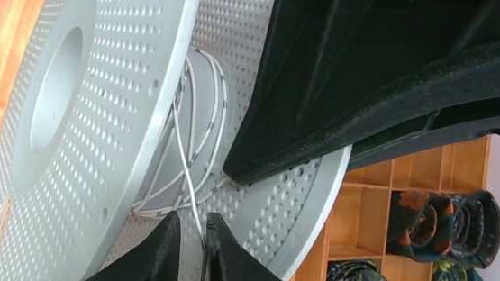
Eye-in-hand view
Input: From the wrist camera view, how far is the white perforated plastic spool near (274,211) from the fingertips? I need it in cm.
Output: Around 3.3 cm
